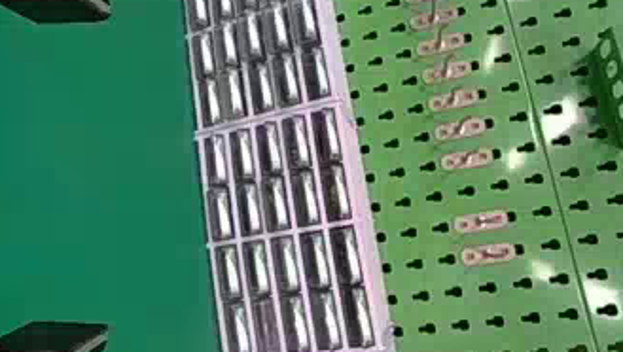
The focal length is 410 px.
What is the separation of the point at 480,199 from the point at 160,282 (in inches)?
18.78

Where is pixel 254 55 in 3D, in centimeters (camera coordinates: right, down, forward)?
(-8.1, -17.2, 58.2)

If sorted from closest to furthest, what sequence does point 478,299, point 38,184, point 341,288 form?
point 38,184 → point 341,288 → point 478,299

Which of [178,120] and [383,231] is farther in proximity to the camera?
[383,231]

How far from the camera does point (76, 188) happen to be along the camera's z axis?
387 mm

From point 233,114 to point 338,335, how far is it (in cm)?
33.5

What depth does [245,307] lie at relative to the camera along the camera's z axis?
0.56 metres

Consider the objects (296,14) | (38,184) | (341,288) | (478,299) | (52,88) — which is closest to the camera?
(38,184)

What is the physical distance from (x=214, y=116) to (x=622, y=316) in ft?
2.12

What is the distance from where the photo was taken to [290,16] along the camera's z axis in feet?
1.89

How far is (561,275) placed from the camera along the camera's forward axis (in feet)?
1.97

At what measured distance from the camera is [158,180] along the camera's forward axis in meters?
0.51

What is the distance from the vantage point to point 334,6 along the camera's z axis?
0.74 meters

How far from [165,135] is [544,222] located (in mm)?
560

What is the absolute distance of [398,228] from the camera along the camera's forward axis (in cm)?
66.7

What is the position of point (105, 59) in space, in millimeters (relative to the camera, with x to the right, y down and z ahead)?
(-236, -133, 461)

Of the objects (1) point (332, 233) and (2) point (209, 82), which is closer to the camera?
(1) point (332, 233)

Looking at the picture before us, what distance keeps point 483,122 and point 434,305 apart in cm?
30.0

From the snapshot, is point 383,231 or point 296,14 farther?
point 383,231

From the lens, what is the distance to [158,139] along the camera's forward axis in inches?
20.75

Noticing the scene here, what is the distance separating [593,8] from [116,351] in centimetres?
79.6

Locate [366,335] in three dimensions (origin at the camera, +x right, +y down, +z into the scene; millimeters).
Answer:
(68, 200, 512)

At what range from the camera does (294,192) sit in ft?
1.82
